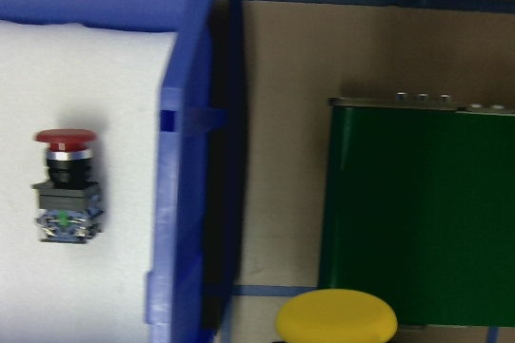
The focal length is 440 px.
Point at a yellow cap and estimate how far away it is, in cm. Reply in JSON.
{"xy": [333, 320], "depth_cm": 14.4}
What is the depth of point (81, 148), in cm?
30.3
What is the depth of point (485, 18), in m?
0.34
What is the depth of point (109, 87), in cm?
31.6
